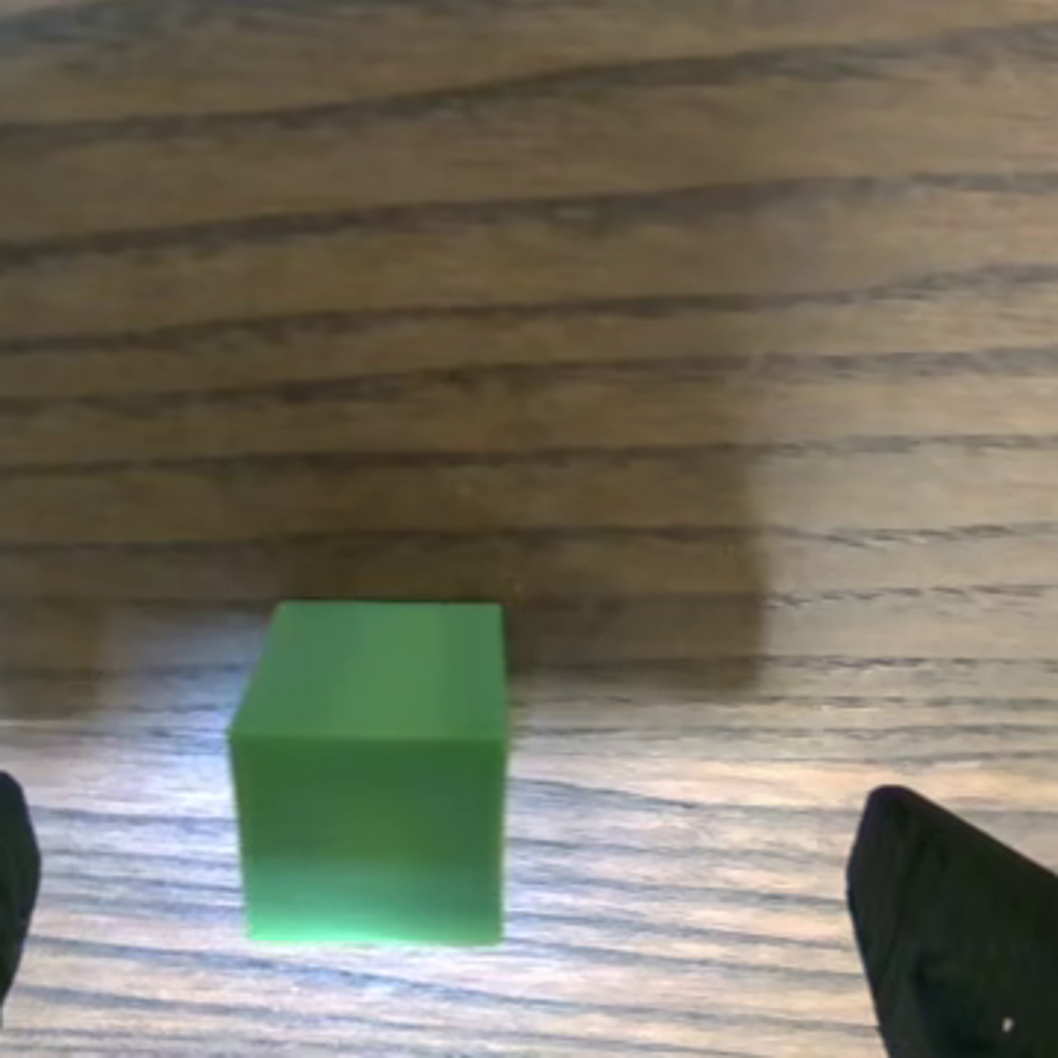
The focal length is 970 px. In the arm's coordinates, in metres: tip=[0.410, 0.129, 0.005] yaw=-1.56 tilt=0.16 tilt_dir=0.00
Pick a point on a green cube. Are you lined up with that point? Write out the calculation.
Green cube: at (371, 771)
Going straight down, the gripper lands at: (439, 834)
Gap right in the image ≈ -0.007 m
Gap up in the image ≈ 0.011 m
Image right, in the arm's axes = (cos(yaw), sin(yaw)) = (cos(-1.56), sin(-1.56)) = (0.011, -1.000)
Image up, in the arm's axes = (-sin(yaw), cos(yaw)) = (1.000, 0.011)
Move = gap right * image right + gap up * image up = -0.007 * (0.011, -1.000) + 0.011 * (1.000, 0.011) = (0.011, 0.007) m
Goal = tip + move = (0.410, 0.129) + (0.011, 0.007) = (0.421, 0.136) m
Length of the move = sqrt(0.011^2 + 0.007^2) = 0.013 m
Lined up (within 0.02 m)? 0.013 < 0.02, so yes
